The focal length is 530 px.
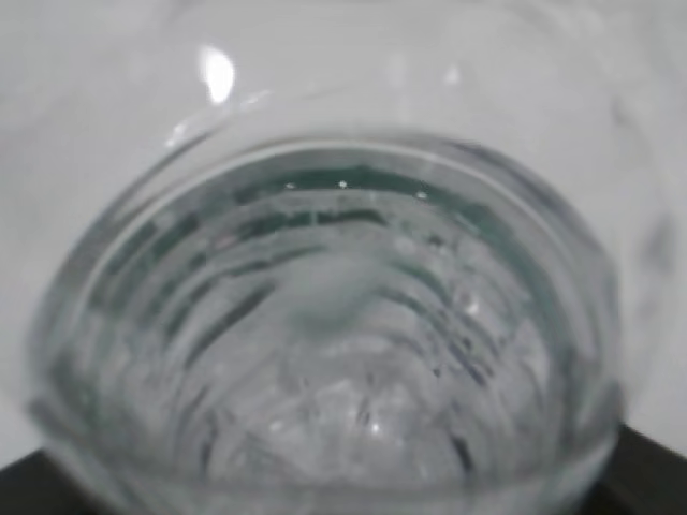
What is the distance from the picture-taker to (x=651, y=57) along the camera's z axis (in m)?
0.28

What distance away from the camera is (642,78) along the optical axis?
0.27m

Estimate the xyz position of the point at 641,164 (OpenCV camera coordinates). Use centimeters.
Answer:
(12.2, -3.0, 22.0)

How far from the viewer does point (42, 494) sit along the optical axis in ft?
0.20

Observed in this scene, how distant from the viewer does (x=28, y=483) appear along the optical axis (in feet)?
0.21

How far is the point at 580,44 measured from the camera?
1.001ft

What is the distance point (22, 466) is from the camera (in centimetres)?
6.9

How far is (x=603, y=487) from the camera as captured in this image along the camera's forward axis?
63 millimetres

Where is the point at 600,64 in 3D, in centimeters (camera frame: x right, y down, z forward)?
(13.7, -9.3, 28.5)

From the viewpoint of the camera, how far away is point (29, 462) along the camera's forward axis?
2.77 inches

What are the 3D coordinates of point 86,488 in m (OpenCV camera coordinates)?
(-0.031, 0.030, 0.064)

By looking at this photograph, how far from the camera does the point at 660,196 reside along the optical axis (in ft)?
0.66
